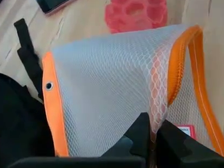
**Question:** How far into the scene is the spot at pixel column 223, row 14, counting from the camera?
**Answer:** 30.0 centimetres

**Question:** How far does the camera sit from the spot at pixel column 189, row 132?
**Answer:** 23.3 centimetres

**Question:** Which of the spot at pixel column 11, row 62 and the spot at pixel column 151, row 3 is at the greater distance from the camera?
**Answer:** the spot at pixel column 11, row 62

